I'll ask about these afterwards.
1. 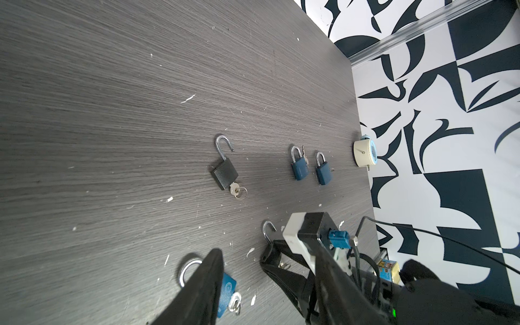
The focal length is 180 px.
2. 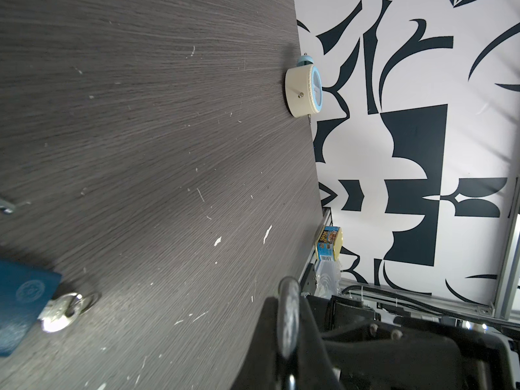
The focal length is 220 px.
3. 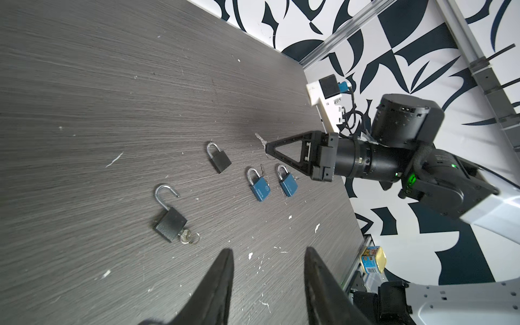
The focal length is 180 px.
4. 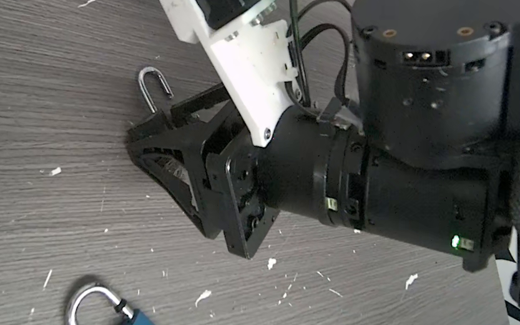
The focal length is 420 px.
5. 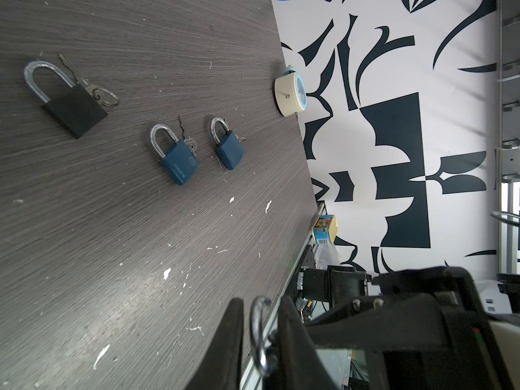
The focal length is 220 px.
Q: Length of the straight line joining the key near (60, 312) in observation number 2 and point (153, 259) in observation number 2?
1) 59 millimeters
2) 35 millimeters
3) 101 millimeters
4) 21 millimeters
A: 1
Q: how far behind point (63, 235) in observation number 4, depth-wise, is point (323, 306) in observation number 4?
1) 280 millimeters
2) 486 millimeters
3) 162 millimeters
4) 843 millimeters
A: 3
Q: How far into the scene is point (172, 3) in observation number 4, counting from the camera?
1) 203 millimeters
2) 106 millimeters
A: 1
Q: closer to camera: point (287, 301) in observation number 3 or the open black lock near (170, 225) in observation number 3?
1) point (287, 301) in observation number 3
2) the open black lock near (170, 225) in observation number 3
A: 2
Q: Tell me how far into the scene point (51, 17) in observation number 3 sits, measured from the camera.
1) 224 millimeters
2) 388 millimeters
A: 1
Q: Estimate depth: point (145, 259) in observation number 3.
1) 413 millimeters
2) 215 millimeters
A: 2
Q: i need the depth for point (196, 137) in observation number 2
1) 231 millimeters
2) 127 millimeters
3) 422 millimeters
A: 1
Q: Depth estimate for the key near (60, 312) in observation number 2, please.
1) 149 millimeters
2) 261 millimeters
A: 1
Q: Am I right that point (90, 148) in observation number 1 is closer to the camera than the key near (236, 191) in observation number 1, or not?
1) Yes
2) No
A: 1
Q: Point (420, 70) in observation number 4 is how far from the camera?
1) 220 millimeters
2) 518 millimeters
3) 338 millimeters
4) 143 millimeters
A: 4
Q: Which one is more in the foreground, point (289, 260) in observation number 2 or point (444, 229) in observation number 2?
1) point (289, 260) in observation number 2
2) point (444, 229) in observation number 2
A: 1
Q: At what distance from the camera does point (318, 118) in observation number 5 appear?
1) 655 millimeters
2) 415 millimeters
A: 1
